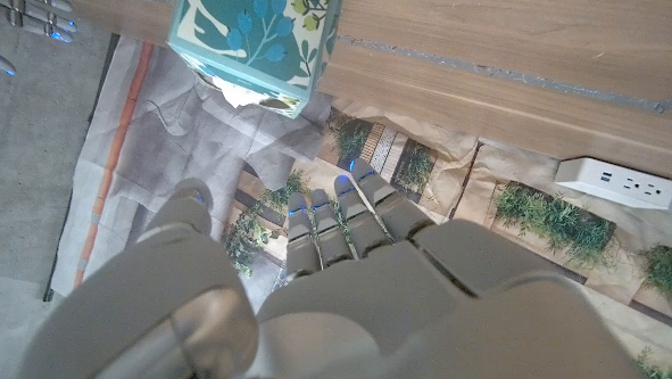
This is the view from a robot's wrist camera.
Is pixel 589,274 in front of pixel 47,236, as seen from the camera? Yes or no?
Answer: yes
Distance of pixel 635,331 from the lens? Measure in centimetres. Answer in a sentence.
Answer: The camera is separated from pixel 635,331 by 48.6 cm.
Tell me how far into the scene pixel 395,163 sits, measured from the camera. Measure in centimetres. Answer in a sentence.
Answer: In this image, the depth of pixel 395,163 is roughly 59.0 cm.
